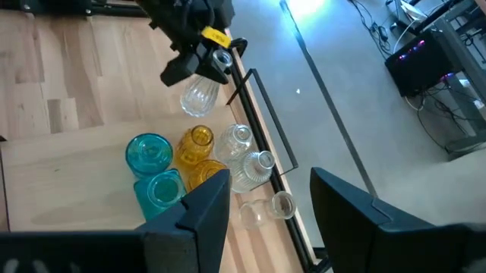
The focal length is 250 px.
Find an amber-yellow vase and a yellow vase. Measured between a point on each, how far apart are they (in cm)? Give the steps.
Amber-yellow vase: at (194, 146), depth ~ 39.3 cm
Yellow vase: at (208, 167), depth ~ 39.2 cm
Difference across the image ~ 3.9 cm
Depth difference = 39.3 - 39.2 = 0.1 cm
Straight-line distance = sqrt(difference across the image**2 + depth difference**2) = sqrt(3.9**2 + 0.1**2) = 3.9 cm
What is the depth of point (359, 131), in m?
2.067
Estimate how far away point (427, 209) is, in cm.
202.7
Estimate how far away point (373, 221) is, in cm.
6.1
